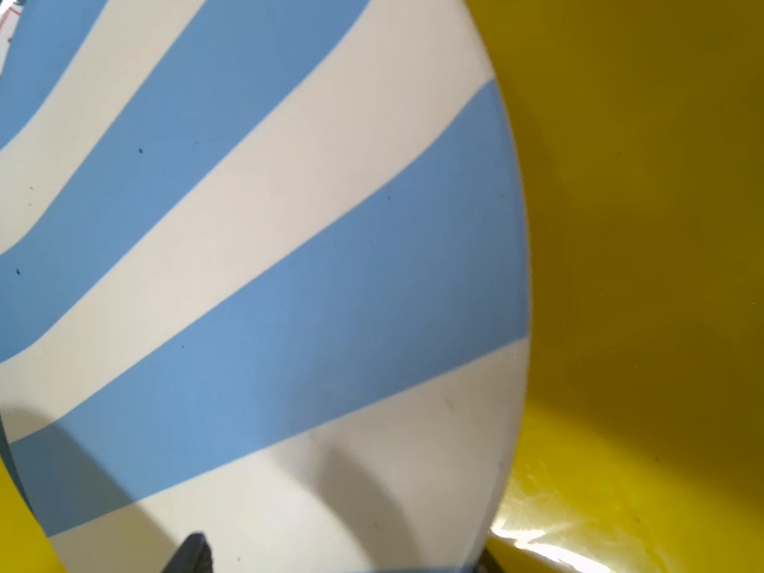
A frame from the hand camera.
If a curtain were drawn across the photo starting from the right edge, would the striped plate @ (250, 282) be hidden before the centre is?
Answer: no
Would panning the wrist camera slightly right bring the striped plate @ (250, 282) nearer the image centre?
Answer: no
